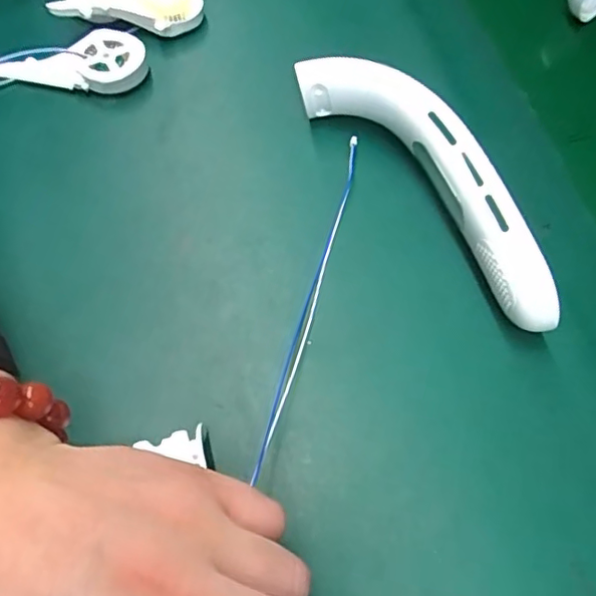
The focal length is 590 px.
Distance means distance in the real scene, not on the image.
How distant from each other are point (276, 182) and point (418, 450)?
17.6cm

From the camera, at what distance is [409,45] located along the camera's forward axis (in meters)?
0.413

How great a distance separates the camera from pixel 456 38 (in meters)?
0.389

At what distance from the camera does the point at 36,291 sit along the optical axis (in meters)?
0.331

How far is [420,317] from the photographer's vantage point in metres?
0.320

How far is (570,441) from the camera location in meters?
0.284

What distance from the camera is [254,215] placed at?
0.346 meters

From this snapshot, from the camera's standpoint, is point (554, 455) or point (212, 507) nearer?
point (212, 507)

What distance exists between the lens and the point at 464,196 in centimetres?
30.2

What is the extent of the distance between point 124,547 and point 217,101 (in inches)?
11.51

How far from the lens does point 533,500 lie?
27.6 centimetres

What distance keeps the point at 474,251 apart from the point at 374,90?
4.12 inches

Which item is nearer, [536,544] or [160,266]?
[536,544]

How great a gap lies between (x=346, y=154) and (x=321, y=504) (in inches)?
7.85

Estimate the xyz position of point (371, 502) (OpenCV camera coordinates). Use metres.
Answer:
(0.036, 0.097, 0.280)

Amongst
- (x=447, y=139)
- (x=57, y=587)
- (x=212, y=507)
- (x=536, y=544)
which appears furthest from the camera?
(x=447, y=139)

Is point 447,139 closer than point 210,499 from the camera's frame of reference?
No

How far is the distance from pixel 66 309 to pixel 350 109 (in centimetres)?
19.7

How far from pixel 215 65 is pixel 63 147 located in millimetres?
114

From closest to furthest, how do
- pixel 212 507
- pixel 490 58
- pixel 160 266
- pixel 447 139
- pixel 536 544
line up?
pixel 212 507
pixel 536 544
pixel 447 139
pixel 160 266
pixel 490 58

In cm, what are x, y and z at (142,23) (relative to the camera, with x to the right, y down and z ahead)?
(-10.0, -18.0, 39.4)

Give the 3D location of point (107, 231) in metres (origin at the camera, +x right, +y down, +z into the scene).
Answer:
(-0.109, -0.039, 0.352)

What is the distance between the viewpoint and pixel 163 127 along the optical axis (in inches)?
14.76
